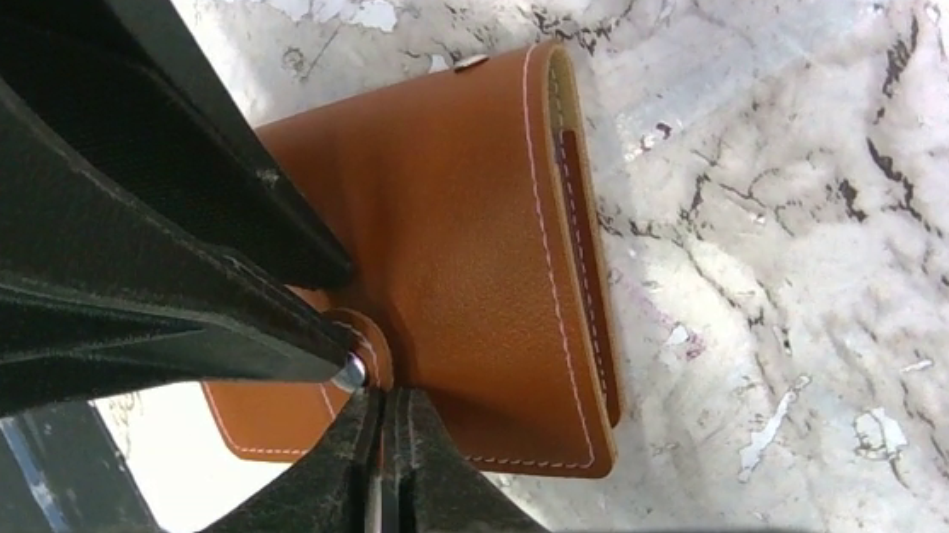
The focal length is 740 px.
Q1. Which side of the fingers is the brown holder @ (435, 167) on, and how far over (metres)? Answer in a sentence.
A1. The left-right offset of the brown holder with respect to the end effector is 0.009m to the right.

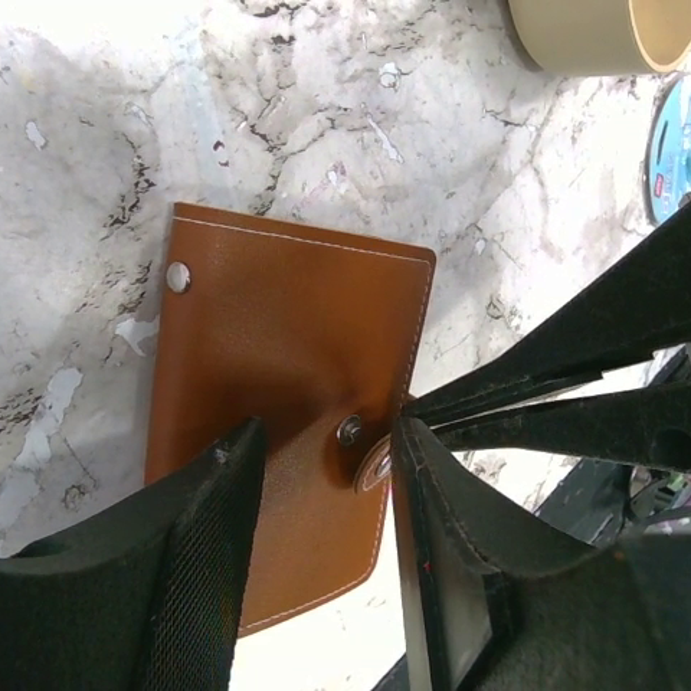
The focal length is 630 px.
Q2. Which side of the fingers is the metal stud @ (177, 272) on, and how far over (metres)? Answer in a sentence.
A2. The left-right offset of the metal stud @ (177, 272) with respect to the end effector is 0.031m to the left.

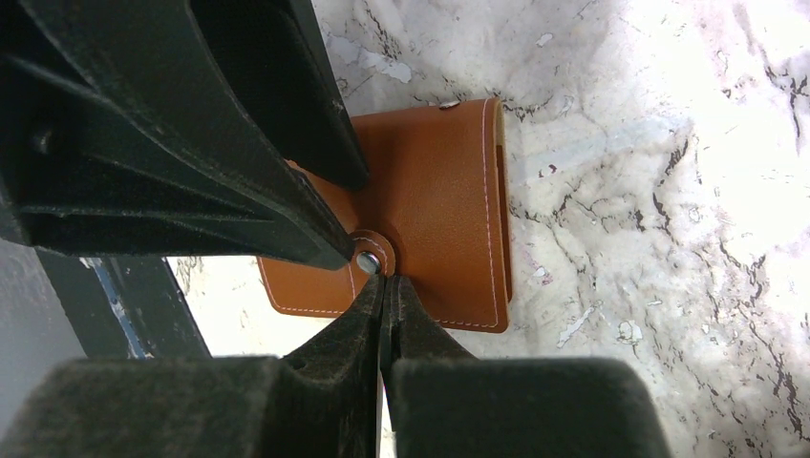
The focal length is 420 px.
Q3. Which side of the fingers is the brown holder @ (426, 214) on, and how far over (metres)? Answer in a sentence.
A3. The left-right offset of the brown holder with respect to the end effector is 0.013m to the right.

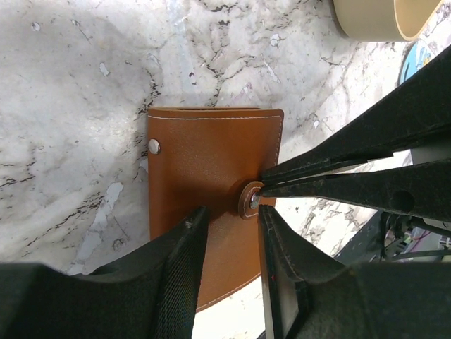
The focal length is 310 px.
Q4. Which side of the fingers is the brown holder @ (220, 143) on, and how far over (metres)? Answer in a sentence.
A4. The left-right offset of the brown holder @ (220, 143) with respect to the end effector is 0.005m to the left.

